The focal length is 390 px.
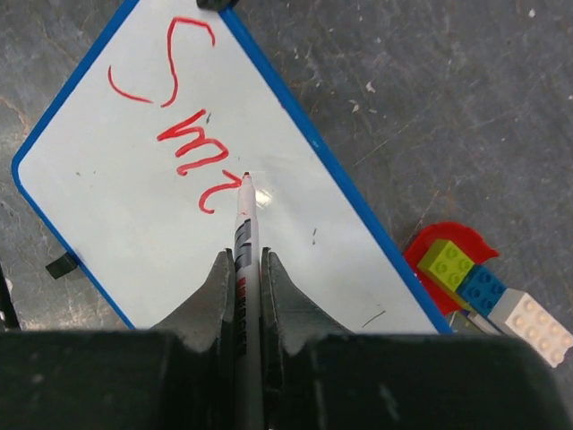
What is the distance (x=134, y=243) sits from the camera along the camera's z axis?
257 millimetres

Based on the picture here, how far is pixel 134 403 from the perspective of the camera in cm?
3.0

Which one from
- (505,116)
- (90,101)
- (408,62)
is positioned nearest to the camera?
(90,101)

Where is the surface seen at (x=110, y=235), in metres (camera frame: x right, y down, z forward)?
(-0.123, 0.014, 0.261)

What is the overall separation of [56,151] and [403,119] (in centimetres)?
30.2

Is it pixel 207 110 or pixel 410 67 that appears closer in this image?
pixel 207 110

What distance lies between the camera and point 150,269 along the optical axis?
26.3 cm

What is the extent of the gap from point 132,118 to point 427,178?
0.29 meters

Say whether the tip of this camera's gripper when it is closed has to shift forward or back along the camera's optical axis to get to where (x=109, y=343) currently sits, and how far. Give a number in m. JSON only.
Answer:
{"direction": "back", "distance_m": 0.116}

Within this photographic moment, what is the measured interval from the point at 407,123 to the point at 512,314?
0.19 m

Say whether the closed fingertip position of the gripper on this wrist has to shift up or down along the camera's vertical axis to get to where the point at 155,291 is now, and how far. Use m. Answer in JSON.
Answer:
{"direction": "down", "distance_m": 0.038}

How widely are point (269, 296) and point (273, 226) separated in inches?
4.84

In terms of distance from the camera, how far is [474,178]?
405 mm

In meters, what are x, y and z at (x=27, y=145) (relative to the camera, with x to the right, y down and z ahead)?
(-0.177, -0.047, 0.249)

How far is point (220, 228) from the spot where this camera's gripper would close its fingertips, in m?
0.09

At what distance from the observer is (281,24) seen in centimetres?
34.9

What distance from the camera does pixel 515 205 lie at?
418 millimetres

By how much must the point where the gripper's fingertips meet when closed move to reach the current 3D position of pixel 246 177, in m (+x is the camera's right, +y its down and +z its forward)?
(-0.006, -0.036, 0.042)

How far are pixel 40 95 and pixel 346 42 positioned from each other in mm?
271

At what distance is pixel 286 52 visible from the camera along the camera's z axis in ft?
1.15

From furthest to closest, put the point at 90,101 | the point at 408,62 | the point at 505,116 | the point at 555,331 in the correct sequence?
the point at 505,116 > the point at 408,62 > the point at 555,331 > the point at 90,101

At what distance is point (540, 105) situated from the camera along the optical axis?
42.6 cm

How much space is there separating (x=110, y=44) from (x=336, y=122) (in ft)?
0.71

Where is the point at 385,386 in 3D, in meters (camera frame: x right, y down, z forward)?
(0.008, 0.014, 0.032)

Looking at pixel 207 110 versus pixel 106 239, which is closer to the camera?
pixel 207 110

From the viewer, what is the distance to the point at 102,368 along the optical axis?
3.1 centimetres

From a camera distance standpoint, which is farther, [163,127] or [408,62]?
[408,62]
